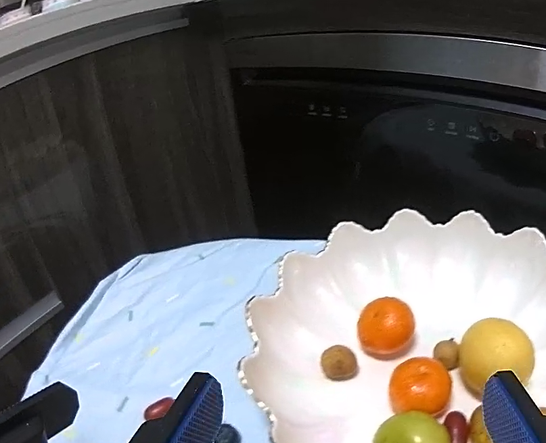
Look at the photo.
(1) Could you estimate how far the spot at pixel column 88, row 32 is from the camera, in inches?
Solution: I'd say 20.6 in.
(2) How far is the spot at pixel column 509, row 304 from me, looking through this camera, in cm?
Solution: It's 31.8 cm away.
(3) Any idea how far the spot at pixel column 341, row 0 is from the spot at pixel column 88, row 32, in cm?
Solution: It's about 35.6 cm.
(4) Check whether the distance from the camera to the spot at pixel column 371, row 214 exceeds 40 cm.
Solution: Yep.
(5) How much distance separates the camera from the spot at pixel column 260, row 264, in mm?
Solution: The spot at pixel column 260, row 264 sits about 461 mm away.
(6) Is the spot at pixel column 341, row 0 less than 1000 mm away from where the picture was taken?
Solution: Yep.
